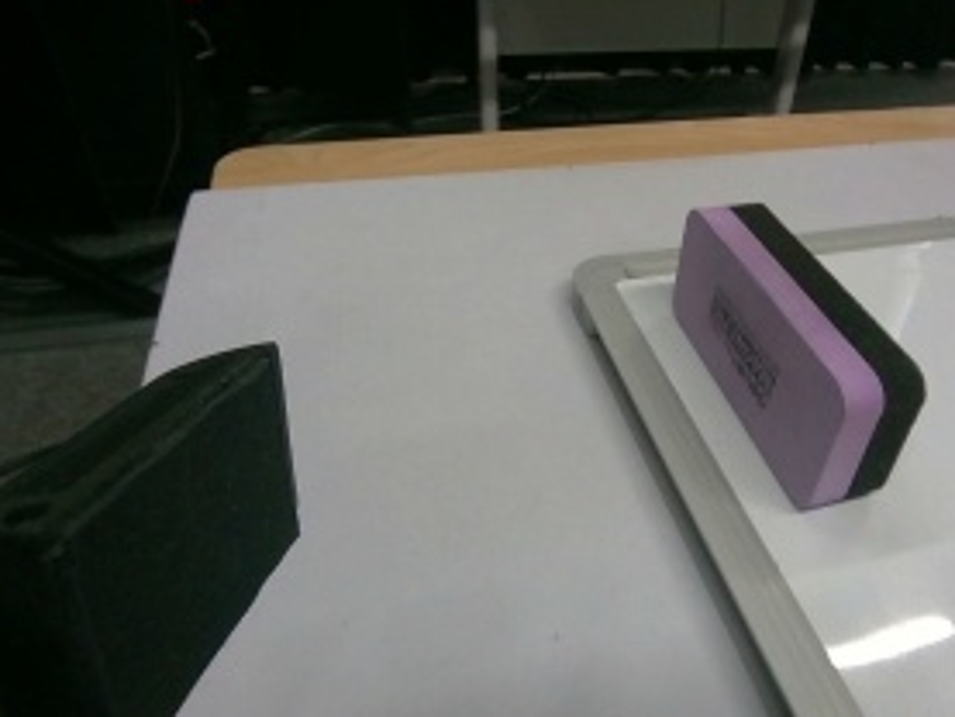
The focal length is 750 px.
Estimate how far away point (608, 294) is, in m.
0.308
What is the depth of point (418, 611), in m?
0.207
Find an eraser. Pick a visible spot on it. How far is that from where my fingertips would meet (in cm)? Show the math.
Where the fingertips would meet: pixel (654, 388), depth ≈ 11.2 cm
Eraser: pixel (822, 387), depth ≈ 20.9 cm
Ahead = object depth − fingertip depth = 20.9 − 11.2 = 9.7 cm
Right of the fingertips ≈ 5.6 cm
Down from the fingertips ≈ 0.6 cm
Total distance = √(ahead² + right² + down²) = √(9.7² + 5.6² + 0.6²) = 11.2 cm
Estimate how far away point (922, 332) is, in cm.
30.5
